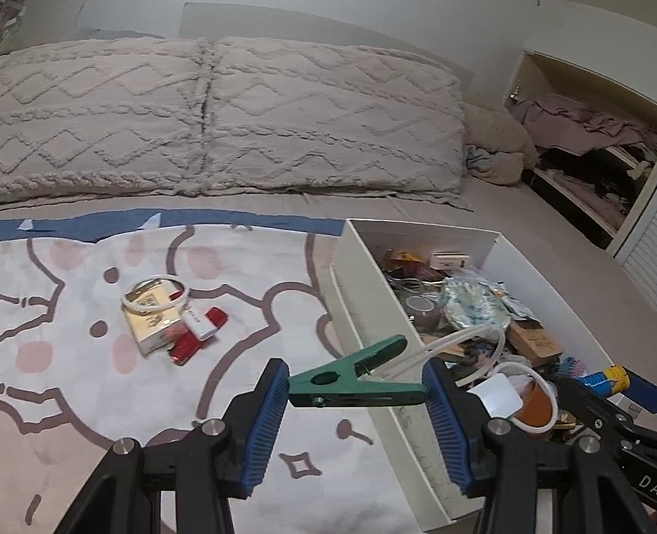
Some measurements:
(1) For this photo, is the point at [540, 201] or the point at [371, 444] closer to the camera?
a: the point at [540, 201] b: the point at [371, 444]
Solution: b
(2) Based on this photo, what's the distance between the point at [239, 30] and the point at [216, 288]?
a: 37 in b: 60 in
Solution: a
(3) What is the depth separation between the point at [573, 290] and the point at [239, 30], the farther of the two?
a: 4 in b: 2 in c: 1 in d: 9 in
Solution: d
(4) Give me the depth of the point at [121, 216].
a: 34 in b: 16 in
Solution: b
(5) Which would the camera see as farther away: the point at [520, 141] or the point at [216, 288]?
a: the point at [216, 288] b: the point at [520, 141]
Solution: b
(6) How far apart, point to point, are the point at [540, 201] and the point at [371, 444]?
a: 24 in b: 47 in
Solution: b
